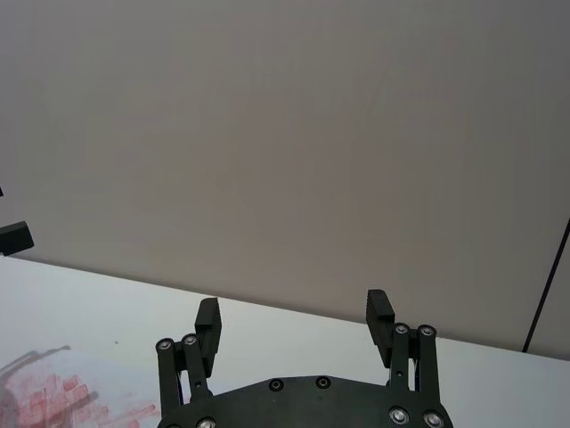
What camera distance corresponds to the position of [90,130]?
0.437 metres

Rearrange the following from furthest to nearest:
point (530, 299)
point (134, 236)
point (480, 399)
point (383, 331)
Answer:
point (134, 236)
point (530, 299)
point (480, 399)
point (383, 331)

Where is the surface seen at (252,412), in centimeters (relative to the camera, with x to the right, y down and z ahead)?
(-0.9, 5.2, 9.1)

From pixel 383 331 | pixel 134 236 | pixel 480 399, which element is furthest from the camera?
pixel 134 236

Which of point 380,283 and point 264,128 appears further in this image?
point 380,283

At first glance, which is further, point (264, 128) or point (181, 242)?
point (181, 242)

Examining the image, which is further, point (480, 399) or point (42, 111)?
point (42, 111)

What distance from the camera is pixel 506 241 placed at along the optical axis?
1.238 feet

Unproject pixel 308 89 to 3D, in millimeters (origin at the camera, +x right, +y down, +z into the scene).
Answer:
(22, -128, 359)

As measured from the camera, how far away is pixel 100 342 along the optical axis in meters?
0.385

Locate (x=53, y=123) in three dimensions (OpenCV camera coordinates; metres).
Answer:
(-0.299, -0.116, 0.444)

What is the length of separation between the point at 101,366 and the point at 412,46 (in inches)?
17.44

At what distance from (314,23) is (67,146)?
35.0 cm

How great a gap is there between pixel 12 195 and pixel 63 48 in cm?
24.1

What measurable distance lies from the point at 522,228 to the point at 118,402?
1.446ft

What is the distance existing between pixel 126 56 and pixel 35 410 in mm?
366

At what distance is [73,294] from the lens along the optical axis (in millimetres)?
456

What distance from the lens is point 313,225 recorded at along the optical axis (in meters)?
0.414

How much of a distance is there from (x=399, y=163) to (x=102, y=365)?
0.374 meters

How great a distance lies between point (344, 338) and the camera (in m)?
0.416

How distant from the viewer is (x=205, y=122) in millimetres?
397

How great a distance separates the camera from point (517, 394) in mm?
358

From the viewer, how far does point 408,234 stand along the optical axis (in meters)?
0.396
